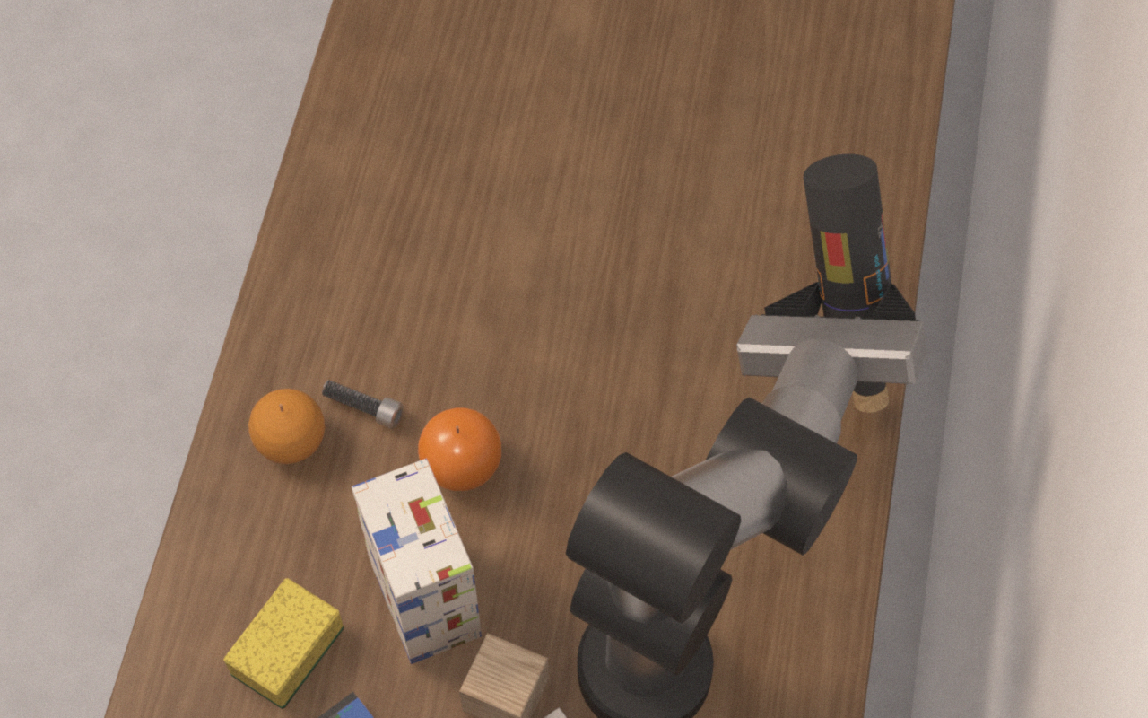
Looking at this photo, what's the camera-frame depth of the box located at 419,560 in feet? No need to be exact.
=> Estimated at 5 ft.
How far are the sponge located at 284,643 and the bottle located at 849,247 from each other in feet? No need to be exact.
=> 2 ft or so.
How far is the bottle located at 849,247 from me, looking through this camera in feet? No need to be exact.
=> I'd say 5 ft.
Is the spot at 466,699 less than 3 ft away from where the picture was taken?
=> No
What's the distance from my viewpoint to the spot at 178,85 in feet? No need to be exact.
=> Around 9 ft.
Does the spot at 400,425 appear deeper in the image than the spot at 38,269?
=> No
